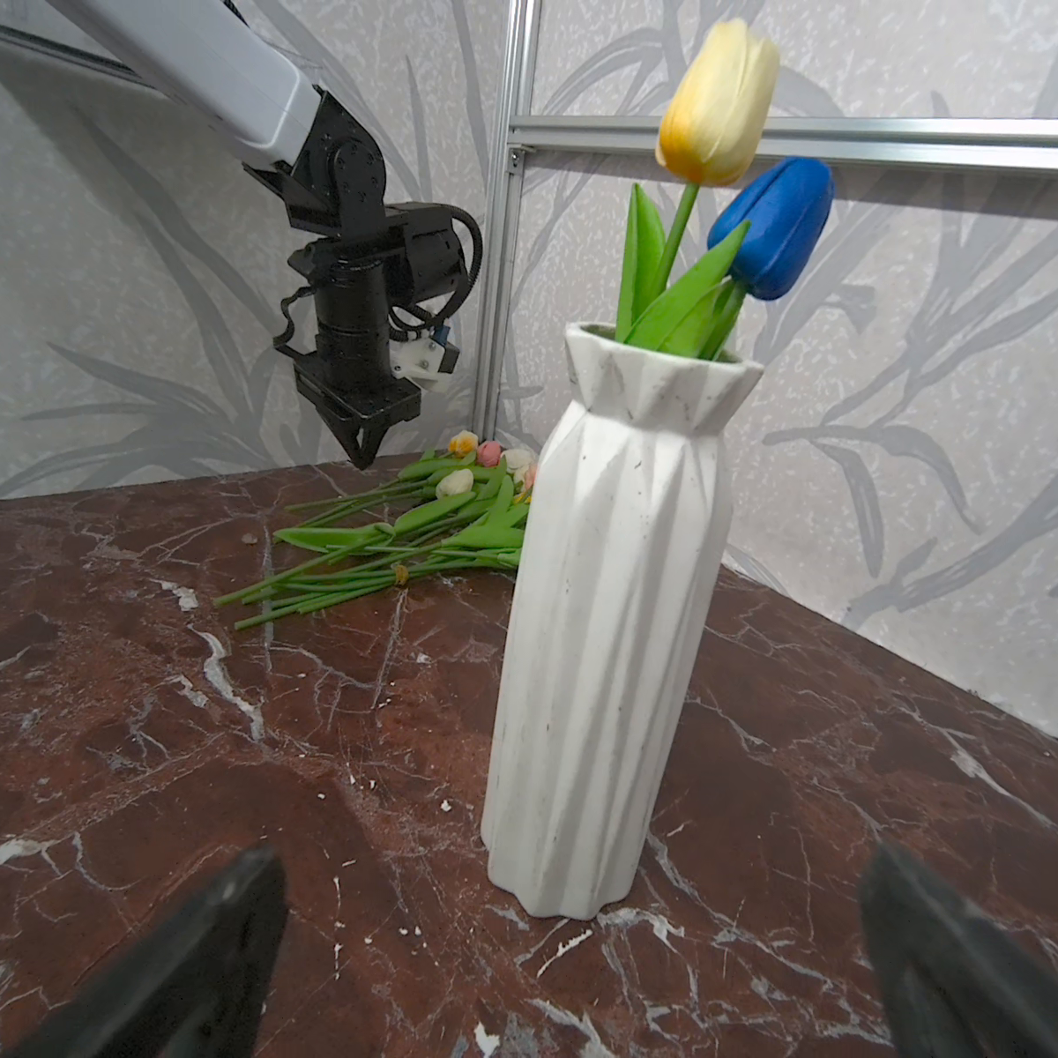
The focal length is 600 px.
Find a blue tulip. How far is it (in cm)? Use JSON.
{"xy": [776, 230], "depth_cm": 19.3}
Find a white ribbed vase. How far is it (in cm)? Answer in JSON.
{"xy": [613, 622], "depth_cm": 21.5}
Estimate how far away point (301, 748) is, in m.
0.341
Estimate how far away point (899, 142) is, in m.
0.489
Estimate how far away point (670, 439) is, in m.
0.201
